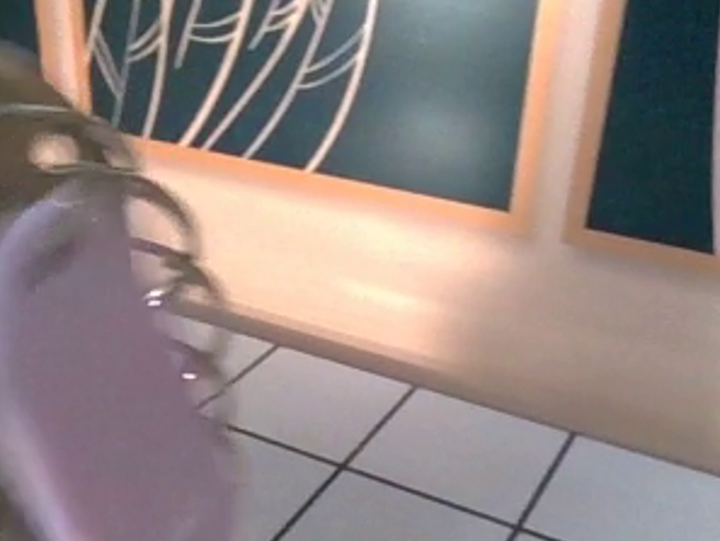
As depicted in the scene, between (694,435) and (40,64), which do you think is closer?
(694,435)

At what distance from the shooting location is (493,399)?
599 millimetres

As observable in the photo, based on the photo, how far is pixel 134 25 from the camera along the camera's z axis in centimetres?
63.6

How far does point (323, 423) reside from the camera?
0.554 m

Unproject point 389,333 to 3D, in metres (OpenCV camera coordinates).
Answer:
(0.018, 0.042, 0.627)

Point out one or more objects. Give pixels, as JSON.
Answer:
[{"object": "key", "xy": [95, 411]}]

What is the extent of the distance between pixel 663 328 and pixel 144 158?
35.8 centimetres

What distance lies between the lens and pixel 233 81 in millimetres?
616

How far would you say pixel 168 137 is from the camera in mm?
653

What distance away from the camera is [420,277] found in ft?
1.978

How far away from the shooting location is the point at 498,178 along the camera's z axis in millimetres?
560

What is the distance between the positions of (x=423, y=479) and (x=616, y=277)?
157 millimetres

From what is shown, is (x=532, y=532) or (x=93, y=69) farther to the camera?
(x=93, y=69)

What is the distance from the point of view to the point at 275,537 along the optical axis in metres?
0.461

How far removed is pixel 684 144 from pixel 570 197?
0.212 feet

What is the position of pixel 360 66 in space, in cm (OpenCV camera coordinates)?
(-0.1, -11.7, 57.6)

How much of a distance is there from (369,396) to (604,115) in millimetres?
208

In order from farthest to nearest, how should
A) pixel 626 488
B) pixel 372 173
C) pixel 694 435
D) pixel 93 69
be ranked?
pixel 93 69 > pixel 372 173 > pixel 694 435 > pixel 626 488
